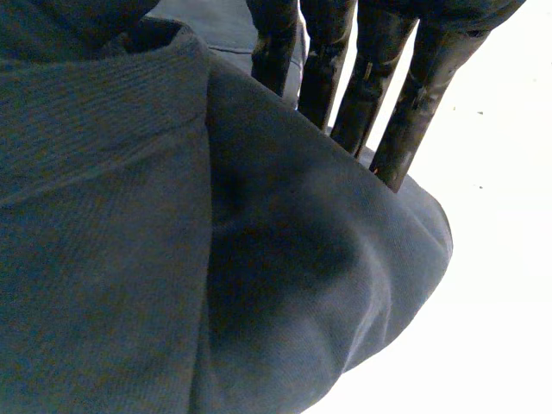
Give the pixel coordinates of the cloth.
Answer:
(172, 258)

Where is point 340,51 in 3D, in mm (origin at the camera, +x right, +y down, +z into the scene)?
(25, -56, 124)

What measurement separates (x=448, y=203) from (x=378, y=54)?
0.525m

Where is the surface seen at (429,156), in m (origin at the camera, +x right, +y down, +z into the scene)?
(0.267, -0.081, 0.575)

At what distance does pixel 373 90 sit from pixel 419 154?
1.674 feet

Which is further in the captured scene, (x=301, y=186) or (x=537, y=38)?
(x=537, y=38)

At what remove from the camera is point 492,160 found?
1.745 ft

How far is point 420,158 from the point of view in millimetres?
582

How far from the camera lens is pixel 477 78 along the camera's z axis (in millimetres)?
529

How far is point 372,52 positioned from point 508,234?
54.7cm

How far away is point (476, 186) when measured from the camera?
545mm

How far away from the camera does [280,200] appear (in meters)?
0.102

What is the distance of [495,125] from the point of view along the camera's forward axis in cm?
52.4

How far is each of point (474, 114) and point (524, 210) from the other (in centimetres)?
16.8

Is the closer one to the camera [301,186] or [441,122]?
[301,186]

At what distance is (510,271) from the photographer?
0.534 m

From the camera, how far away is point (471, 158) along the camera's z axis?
54.5 cm
